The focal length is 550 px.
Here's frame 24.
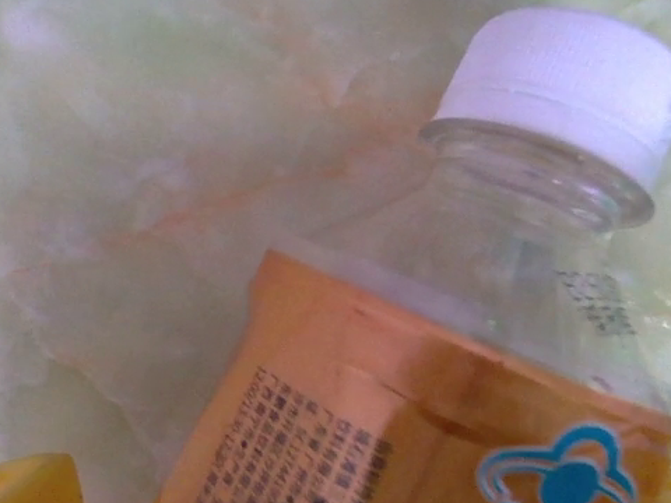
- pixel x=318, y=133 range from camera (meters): 0.101
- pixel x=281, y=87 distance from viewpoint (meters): 0.100
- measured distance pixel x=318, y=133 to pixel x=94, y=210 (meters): 0.043
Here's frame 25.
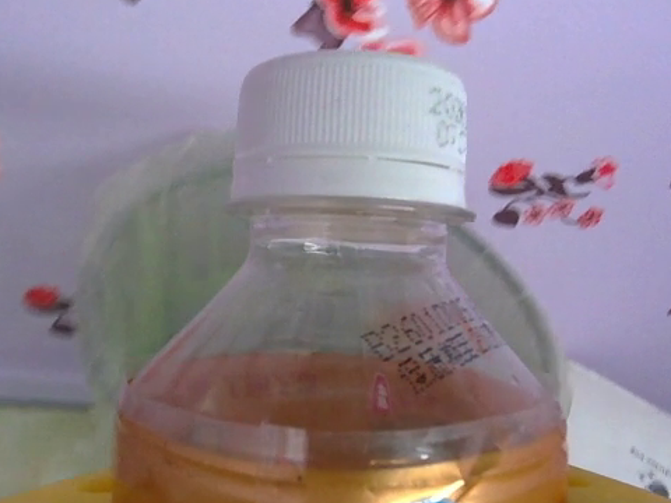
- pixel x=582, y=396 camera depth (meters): 0.567
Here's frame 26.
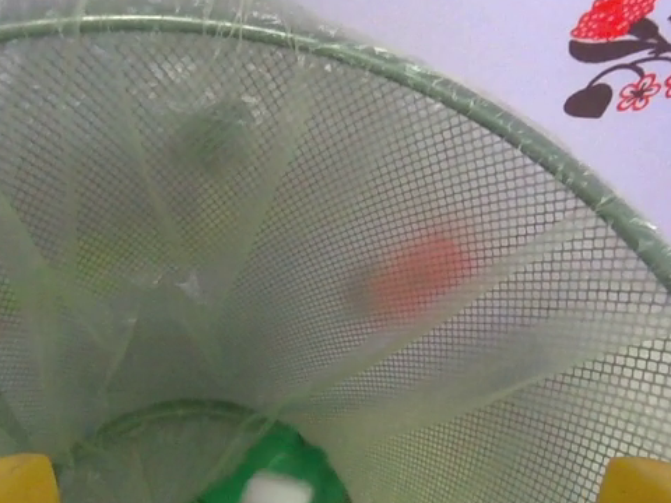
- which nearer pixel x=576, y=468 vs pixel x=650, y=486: pixel x=650, y=486
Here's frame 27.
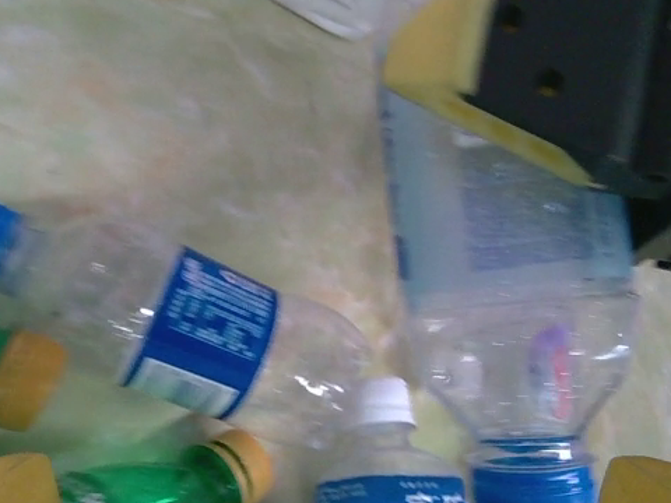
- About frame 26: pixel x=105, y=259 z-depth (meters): 0.228
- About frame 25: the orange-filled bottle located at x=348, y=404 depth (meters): 0.062
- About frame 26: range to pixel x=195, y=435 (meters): 0.352
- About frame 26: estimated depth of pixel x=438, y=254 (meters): 0.212
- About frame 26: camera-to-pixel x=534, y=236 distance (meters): 0.186
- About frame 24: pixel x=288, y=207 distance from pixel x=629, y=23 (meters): 0.073
